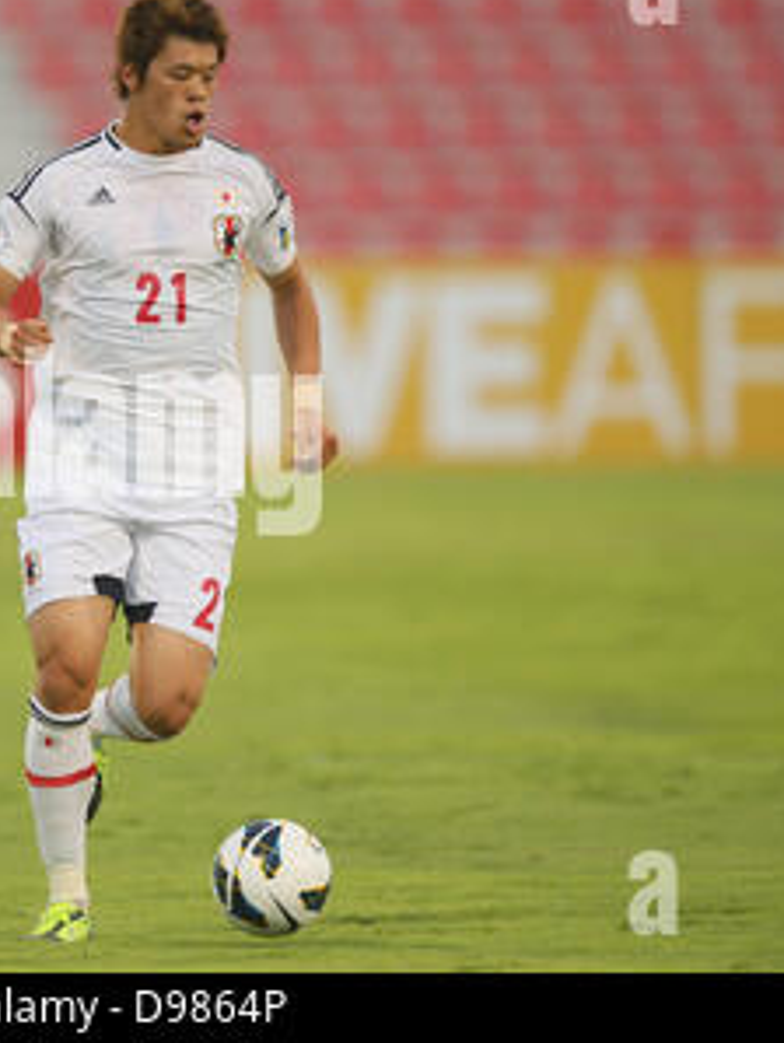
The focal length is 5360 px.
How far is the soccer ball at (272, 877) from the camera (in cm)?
1290.6
